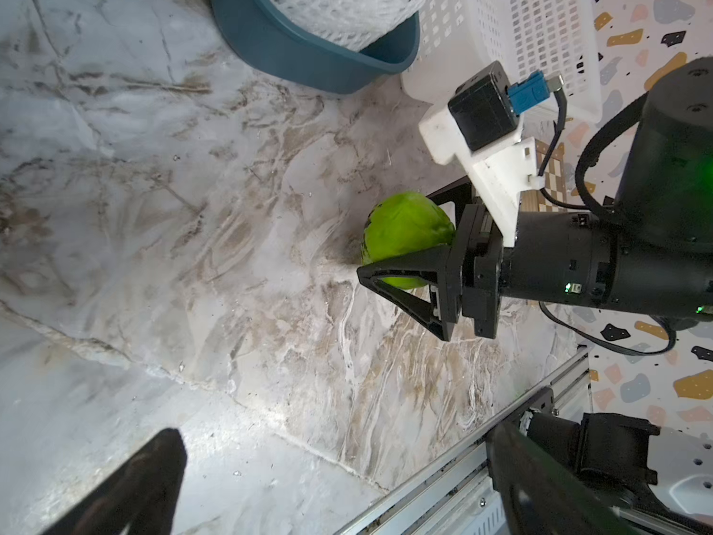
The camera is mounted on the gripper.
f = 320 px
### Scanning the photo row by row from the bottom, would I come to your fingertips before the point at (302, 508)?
No

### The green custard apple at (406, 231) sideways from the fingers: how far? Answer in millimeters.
Right by 50 millimeters

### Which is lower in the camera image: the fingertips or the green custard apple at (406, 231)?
The fingertips

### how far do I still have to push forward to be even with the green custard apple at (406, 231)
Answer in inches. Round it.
6 inches

